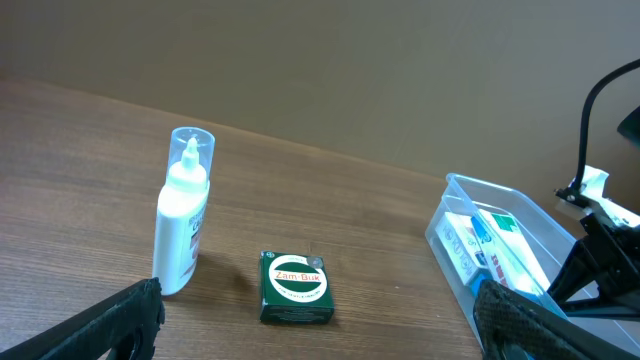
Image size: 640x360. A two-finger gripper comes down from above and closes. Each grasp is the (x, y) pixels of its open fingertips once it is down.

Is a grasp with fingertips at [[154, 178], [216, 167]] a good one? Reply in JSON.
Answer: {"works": true}

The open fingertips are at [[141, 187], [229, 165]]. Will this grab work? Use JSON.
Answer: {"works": true}

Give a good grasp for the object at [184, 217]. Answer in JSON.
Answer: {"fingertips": [[150, 166], [219, 186]]}

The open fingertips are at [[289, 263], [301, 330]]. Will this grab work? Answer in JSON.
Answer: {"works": true}

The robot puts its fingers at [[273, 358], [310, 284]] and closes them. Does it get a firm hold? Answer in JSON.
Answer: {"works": false, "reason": "finger_hits_object"}

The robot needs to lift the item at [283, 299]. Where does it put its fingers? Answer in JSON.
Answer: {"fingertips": [[245, 308], [340, 325]]}

